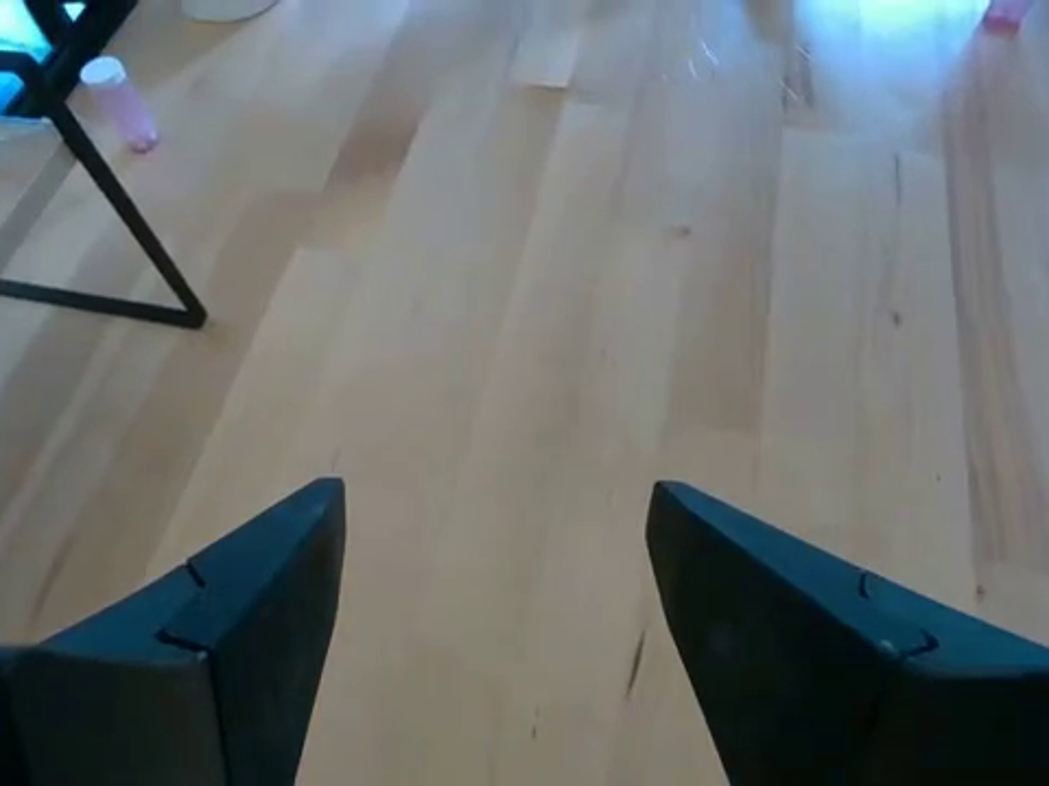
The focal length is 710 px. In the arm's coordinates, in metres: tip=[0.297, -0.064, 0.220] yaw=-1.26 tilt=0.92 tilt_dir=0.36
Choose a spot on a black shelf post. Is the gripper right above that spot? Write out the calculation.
Black shelf post: at (112, 197)
Where the gripper would land: (495, 731)
Offset right in the picture: about -0.169 m
Offset up in the picture: about 0.215 m
Picture right, in the arm's axes = (cos(yaw), sin(yaw)) = (cos(-1.26), sin(-1.26)) = (0.306, -0.952)
Picture up, in the arm's axes = (-sin(yaw), cos(yaw)) = (0.952, 0.306)
Move = offset right * picture right + offset up * picture up = -0.169 * (0.306, -0.952) + 0.215 * (0.952, 0.306) = (0.153, 0.227) m
New position = tip + move = (0.297, -0.064) + (0.153, 0.227) = (0.450, 0.163) m
Length of the move = sqrt(0.153^2 + 0.227^2) = 0.274 m
Lined up (within 0.02 m)? 0.274 >= 0.02, so no
